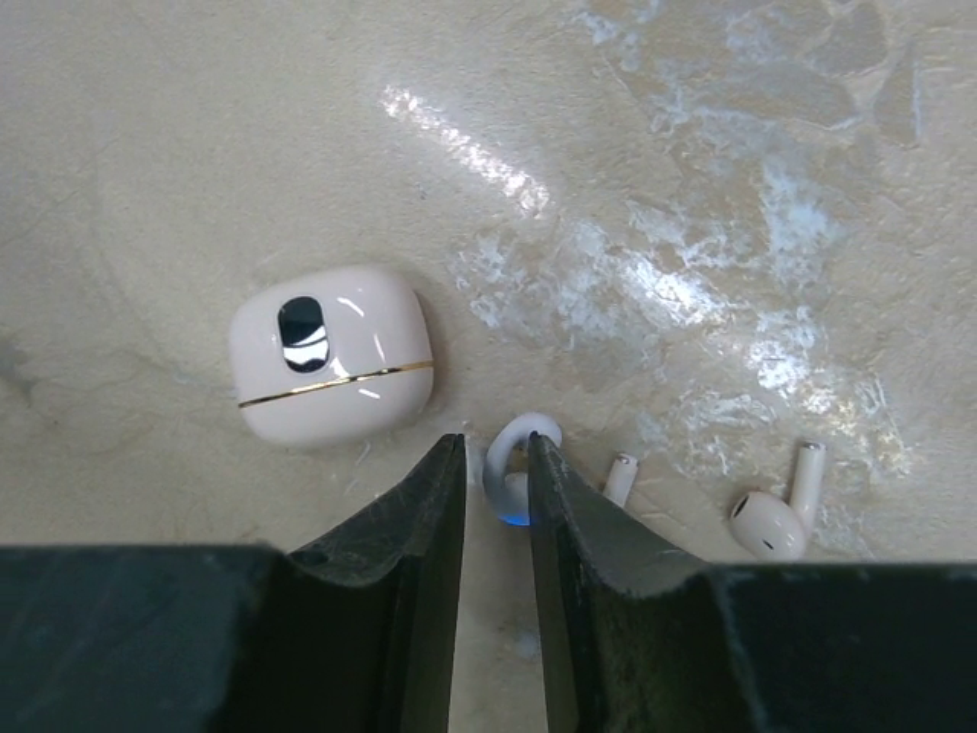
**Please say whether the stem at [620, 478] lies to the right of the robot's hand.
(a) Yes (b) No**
(a)

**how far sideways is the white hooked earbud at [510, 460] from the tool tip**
0.4cm right

